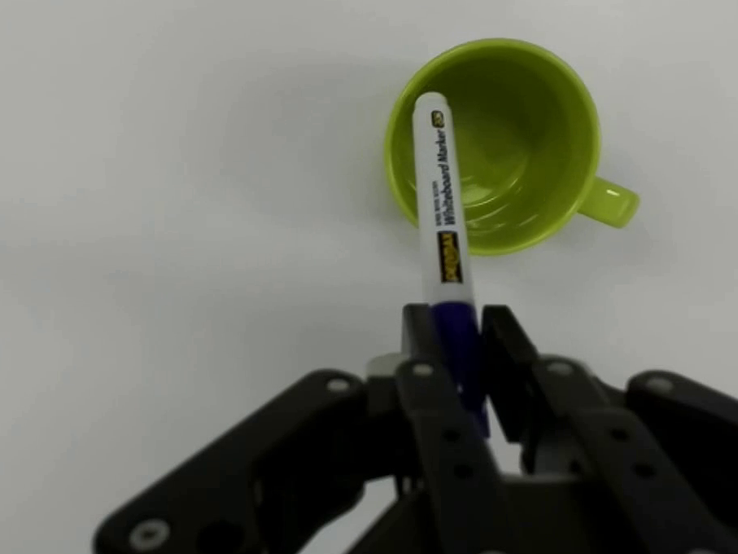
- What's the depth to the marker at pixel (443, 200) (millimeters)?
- 188 millimeters
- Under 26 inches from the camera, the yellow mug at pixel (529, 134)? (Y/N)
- Y
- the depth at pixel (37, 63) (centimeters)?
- 32.2 centimeters
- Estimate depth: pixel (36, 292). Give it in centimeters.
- 35.7 centimeters
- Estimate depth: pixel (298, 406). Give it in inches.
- 4.4 inches
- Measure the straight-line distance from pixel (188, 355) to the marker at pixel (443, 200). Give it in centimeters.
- 23.4 centimeters
